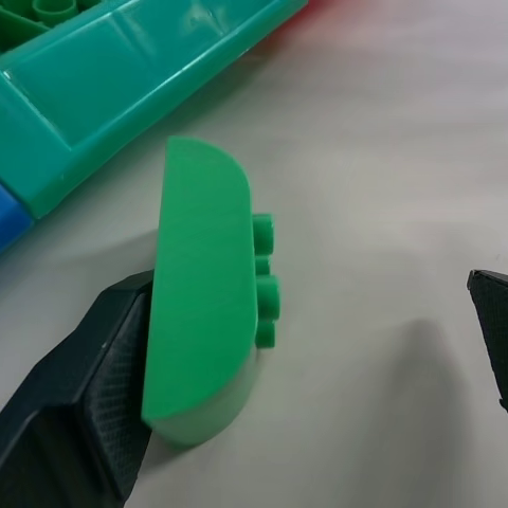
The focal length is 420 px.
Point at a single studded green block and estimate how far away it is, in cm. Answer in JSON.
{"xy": [201, 295], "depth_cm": 7.4}
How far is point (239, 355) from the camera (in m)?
0.070
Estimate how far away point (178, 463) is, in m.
0.086
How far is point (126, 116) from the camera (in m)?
0.103
